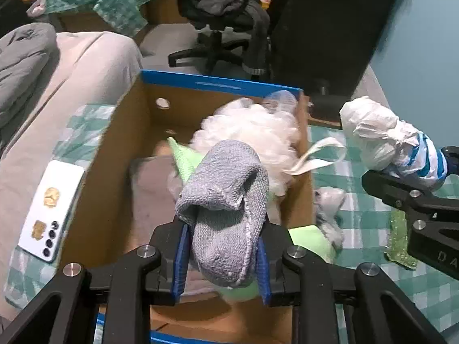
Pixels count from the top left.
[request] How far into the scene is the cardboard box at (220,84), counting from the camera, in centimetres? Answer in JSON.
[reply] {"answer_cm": 31.7}
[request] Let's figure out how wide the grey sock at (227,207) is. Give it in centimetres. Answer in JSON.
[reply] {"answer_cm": 3.8}
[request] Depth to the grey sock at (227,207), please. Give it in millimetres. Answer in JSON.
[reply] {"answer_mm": 96}
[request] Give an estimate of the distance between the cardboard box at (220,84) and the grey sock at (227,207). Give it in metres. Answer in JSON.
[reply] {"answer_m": 0.242}
